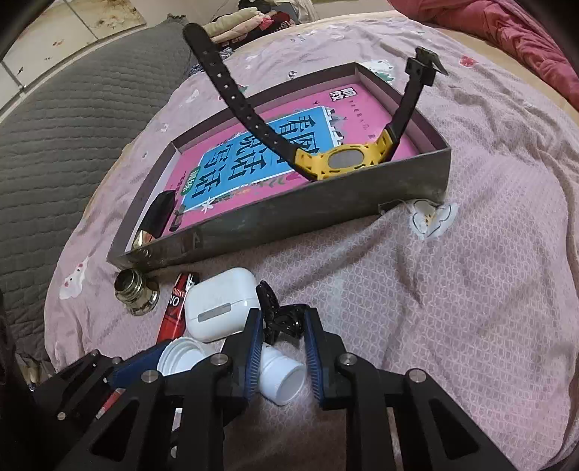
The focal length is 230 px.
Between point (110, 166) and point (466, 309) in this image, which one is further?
point (110, 166)

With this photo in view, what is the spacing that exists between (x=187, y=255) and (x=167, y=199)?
0.09 metres

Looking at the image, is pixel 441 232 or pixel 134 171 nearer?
pixel 441 232

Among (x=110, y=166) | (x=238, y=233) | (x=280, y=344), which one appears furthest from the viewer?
(x=110, y=166)

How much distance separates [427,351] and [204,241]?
152 millimetres

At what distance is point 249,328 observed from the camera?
9.7 cm

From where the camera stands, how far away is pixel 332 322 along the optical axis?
11.7 centimetres

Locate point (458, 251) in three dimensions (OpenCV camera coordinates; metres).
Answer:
(0.090, 0.006, 0.097)

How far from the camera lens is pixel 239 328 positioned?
0.13 metres

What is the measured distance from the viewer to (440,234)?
103 mm

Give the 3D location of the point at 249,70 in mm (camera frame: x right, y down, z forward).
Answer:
(-102, -438, 485)

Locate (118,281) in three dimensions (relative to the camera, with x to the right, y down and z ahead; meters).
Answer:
(-0.162, 0.040, 0.171)

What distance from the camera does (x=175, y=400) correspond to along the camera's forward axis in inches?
2.18

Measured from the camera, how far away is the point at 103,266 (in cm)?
21.8

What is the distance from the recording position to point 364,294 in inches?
4.64

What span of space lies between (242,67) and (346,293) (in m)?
0.69

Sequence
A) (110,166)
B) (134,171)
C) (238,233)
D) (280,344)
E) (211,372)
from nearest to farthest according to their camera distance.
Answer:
(211,372)
(280,344)
(238,233)
(134,171)
(110,166)

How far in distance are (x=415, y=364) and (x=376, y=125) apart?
0.595 ft

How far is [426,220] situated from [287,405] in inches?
4.86

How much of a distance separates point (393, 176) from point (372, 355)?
0.09m

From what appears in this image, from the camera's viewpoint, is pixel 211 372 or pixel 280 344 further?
pixel 280 344

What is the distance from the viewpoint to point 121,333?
0.551 ft

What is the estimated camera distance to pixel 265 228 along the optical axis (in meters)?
0.14
